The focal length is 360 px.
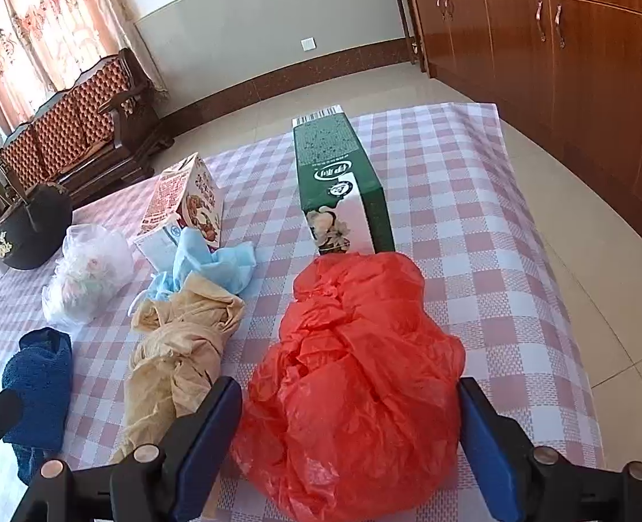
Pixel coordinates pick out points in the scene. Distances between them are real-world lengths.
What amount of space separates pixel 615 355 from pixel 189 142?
2416 millimetres

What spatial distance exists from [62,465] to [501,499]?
10.7 cm

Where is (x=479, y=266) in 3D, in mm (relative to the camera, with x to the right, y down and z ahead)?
(78, 2, 164)

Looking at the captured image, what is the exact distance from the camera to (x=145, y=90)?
2059 mm

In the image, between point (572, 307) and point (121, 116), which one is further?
point (121, 116)

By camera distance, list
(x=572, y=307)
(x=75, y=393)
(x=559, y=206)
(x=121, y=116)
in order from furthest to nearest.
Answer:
1. (x=121, y=116)
2. (x=559, y=206)
3. (x=572, y=307)
4. (x=75, y=393)

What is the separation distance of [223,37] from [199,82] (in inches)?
14.67

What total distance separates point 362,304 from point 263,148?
302 millimetres

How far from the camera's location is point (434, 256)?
17.9 centimetres

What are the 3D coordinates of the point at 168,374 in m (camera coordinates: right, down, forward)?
(-0.058, 0.041, 0.120)

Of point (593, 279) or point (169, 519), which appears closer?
point (169, 519)

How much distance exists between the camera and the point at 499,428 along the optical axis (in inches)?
2.97

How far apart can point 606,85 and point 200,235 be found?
3.122 feet

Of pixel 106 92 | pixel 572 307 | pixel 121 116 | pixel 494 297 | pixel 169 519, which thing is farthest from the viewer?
pixel 106 92

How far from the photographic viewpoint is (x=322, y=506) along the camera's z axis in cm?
8.0

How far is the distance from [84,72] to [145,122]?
744 mm

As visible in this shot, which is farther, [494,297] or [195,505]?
[494,297]

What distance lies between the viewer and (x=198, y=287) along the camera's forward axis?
16.7cm

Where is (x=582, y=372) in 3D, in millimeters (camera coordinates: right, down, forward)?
(128, 52, 133)

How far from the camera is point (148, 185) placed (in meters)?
0.434

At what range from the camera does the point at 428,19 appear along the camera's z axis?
1479 millimetres

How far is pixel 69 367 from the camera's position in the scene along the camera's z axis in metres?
0.201

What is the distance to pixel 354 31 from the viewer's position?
81.55 inches
